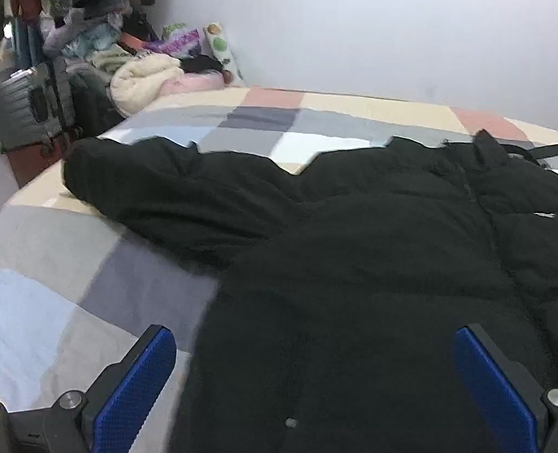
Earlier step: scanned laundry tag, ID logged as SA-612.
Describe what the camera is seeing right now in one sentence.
A black garment is spread out on a bed with a pastel patchwork-style cover, with a pile of clothes in the back left corner and blue-padded gripper fingers at the lower edges.
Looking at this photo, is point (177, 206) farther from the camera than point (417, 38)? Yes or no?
no
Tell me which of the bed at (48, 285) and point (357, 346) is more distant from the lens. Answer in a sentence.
That would be the bed at (48, 285).
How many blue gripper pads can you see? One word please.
Two
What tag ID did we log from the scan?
It was SA-612.
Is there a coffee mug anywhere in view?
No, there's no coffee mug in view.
